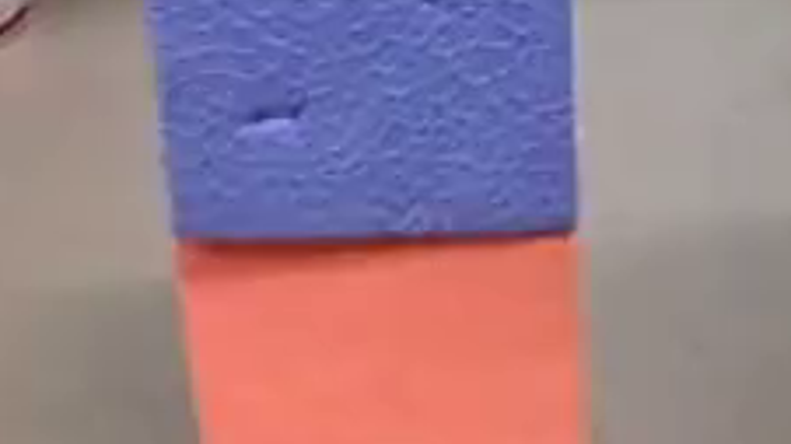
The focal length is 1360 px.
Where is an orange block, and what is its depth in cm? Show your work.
Position in the image: (386, 386)
Edges: (199, 416), (584, 411)
Size in the image = √((584 - 199)² + (416 - 411)²) = 385 px
True size ≈ 6.0 cm
Distance = focal length × true size / size in the image = 1360 × 6.0 / 385 = 21.2 cm
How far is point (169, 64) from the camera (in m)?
0.195
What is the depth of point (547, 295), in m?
0.200
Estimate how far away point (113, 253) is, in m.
0.349
